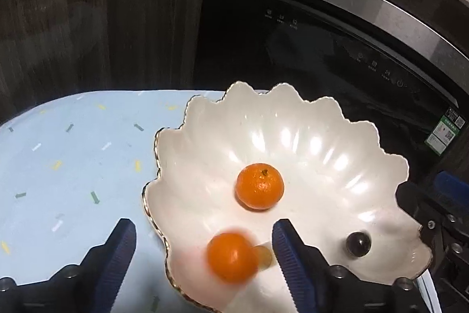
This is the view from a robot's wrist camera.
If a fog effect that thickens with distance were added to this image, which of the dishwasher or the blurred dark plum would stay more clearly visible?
The blurred dark plum.
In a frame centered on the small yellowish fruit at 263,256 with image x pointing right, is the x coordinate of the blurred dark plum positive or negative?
Positive.
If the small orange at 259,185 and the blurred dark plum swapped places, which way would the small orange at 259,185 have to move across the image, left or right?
Right.
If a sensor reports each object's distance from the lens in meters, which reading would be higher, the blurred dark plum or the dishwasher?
The dishwasher.
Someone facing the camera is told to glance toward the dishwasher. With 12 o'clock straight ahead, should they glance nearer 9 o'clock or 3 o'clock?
9 o'clock.
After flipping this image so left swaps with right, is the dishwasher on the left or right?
Left.
